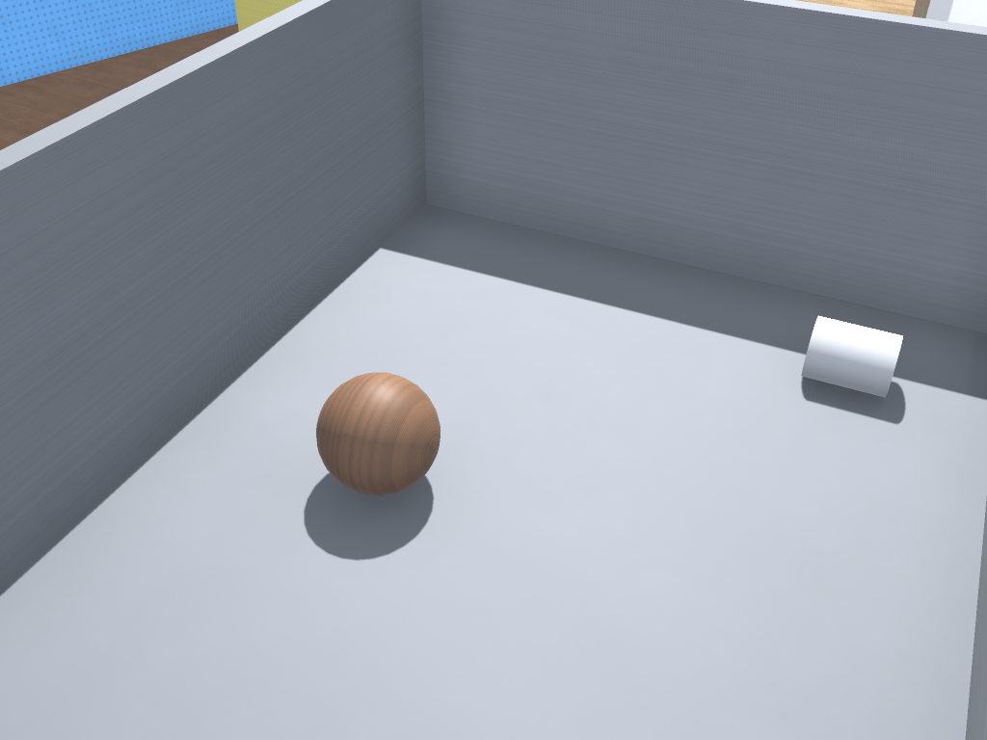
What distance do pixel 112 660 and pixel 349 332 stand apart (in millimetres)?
238

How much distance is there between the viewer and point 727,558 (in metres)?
0.449

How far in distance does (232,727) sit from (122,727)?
0.132 feet

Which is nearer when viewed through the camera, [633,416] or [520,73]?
[633,416]

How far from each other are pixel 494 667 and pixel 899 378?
0.964 feet

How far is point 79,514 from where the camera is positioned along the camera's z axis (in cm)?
46.0

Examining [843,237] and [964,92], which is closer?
[964,92]

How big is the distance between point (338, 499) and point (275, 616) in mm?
71

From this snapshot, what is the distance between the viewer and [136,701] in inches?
15.18

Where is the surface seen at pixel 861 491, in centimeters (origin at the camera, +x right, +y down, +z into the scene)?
(17.5, 5.8, 48.5)

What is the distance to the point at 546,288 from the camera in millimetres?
626

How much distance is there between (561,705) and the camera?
38.7cm

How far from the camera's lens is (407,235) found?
2.217 feet

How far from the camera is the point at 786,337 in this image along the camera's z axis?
58.7 cm

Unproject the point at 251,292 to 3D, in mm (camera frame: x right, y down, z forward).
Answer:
(-128, -41, 540)

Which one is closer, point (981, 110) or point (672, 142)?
point (981, 110)

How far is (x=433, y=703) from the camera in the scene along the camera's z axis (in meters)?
0.387
